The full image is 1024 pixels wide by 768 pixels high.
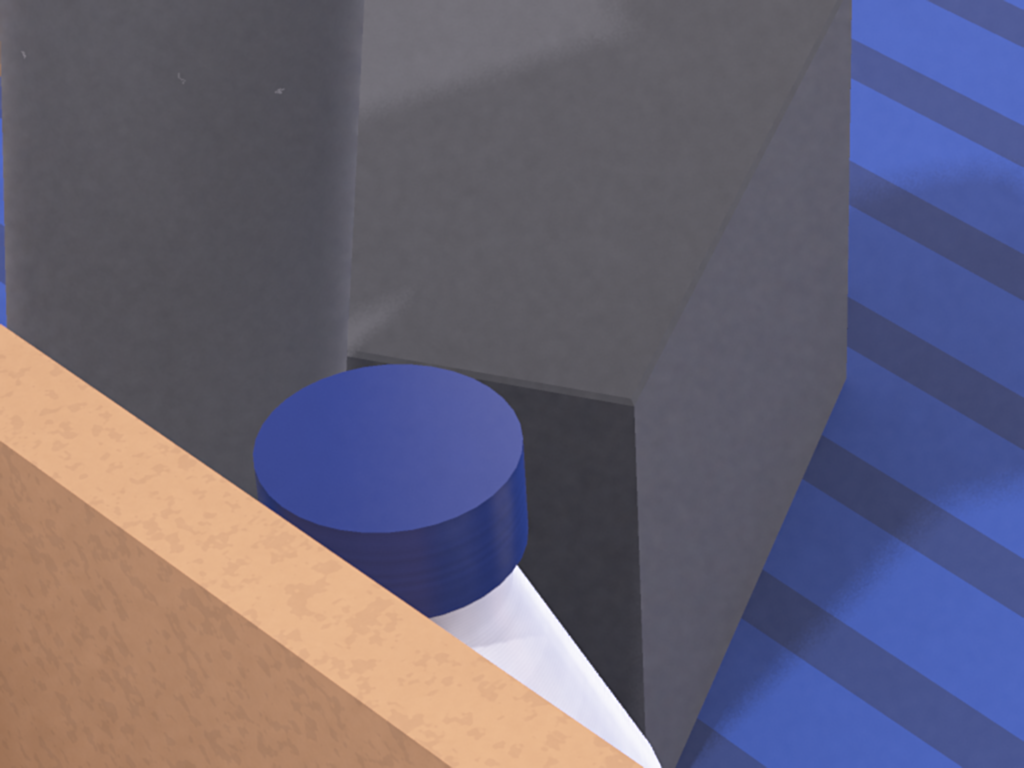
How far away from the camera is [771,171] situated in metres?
0.593

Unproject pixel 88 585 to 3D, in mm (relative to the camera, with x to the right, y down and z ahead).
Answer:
(-41, 20, 326)

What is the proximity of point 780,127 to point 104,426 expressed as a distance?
28.5 cm

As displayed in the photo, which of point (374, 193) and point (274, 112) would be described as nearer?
point (274, 112)

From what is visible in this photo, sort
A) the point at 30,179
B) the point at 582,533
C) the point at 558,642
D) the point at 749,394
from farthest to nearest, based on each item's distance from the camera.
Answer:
the point at 749,394 > the point at 582,533 > the point at 30,179 > the point at 558,642

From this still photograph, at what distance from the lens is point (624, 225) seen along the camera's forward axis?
569 millimetres

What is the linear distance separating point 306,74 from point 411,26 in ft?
0.704

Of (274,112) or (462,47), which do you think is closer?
(274,112)

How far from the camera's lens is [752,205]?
58.3cm

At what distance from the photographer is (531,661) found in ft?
1.253

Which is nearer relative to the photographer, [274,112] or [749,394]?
[274,112]

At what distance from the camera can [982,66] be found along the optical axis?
2.559 feet

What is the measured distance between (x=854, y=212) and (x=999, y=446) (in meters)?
0.087

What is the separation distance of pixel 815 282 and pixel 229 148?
251mm

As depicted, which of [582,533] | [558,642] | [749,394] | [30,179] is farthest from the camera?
[749,394]

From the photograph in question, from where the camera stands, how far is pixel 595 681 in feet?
1.305

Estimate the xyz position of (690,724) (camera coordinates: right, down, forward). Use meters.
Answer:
(0.032, 0.061, 0.604)

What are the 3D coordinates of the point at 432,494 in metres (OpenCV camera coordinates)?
(-0.009, 0.012, 0.364)

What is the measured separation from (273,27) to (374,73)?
0.684 ft

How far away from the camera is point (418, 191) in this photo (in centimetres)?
58.0

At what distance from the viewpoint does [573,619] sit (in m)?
0.563

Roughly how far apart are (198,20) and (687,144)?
0.201 m

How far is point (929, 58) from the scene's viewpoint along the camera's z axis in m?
0.784
